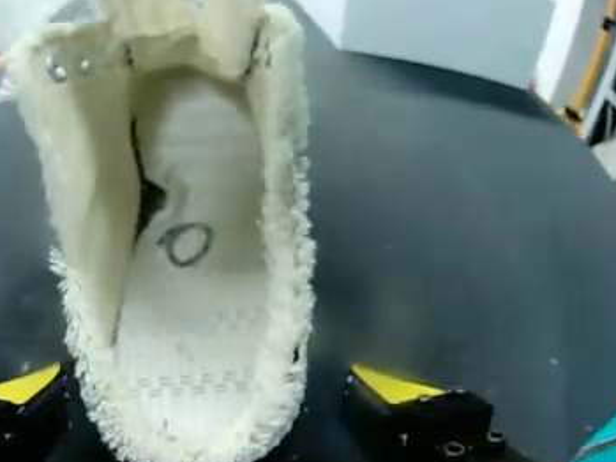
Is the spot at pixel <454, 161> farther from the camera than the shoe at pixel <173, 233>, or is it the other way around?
The spot at pixel <454, 161>

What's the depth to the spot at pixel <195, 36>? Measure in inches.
Around 6.0 inches

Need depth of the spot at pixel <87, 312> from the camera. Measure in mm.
Around 85 millimetres

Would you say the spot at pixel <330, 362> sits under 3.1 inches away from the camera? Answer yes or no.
No

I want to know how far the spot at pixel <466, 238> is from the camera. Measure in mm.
Around 205 millimetres

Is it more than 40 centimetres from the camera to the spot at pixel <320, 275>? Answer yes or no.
No

